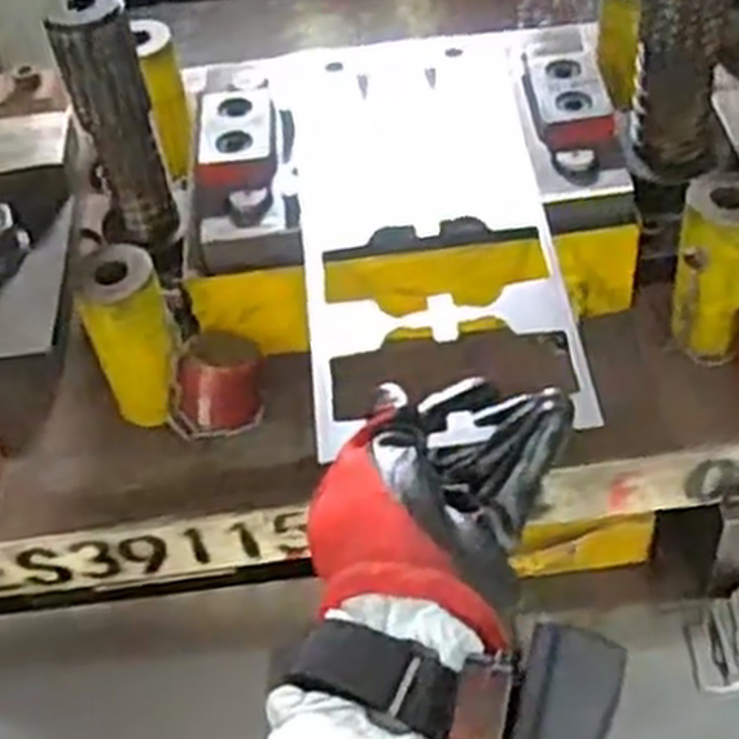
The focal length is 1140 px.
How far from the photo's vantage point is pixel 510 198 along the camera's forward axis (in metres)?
0.578

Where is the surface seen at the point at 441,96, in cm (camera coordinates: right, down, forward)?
(4.1, -15.5, 63.8)

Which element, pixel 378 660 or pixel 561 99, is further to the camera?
pixel 561 99

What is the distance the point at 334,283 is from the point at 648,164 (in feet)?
0.670

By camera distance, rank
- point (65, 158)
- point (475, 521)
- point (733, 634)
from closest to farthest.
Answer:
point (475, 521) < point (733, 634) < point (65, 158)

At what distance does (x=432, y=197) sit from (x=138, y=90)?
0.522ft

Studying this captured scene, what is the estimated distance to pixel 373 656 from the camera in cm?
36.8

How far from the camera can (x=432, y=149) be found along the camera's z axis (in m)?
0.613

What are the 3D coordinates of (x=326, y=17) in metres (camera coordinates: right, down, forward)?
(-0.055, -0.457, 1.464)

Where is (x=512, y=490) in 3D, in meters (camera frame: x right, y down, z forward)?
(0.057, 0.048, 0.459)

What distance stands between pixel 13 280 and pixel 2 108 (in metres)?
0.170

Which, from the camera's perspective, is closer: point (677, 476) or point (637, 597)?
point (677, 476)

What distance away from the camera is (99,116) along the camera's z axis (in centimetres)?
59.0

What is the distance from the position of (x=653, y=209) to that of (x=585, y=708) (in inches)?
13.64

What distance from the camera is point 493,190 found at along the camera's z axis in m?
0.584

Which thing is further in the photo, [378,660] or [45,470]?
[45,470]

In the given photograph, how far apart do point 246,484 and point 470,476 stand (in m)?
0.145

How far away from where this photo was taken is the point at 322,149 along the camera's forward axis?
0.618m

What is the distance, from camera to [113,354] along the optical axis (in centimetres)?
56.6

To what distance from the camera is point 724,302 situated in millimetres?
576

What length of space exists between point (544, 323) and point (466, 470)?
0.084m

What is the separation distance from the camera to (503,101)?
24.65 inches

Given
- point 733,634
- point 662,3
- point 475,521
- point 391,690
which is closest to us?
point 391,690
